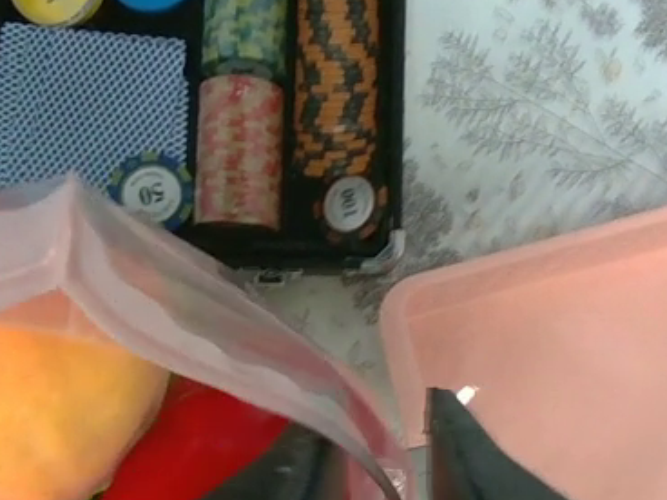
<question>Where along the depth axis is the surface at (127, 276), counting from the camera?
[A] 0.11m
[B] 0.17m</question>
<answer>[A]</answer>
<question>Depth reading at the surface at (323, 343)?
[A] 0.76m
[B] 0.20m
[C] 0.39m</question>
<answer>[C]</answer>
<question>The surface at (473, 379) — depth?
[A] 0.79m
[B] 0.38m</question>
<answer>[B]</answer>
